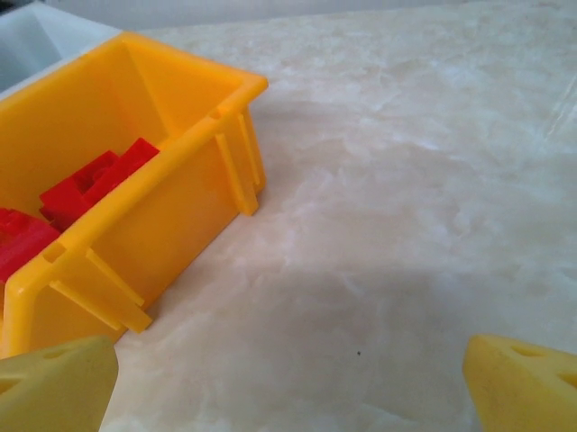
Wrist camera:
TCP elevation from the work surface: 3.2 in.
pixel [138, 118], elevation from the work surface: 1.3 in.
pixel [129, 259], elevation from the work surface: 1.9 in.
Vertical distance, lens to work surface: 7.0 in.
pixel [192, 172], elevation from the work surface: 2.5 in.
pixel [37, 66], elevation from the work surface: 1.8 in.
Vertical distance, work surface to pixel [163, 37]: 0.0 in.
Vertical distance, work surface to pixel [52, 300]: 2.5 in.
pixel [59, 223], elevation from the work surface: 1.2 in.
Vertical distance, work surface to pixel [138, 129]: 1.0 in.
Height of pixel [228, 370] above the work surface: 0.0 in.
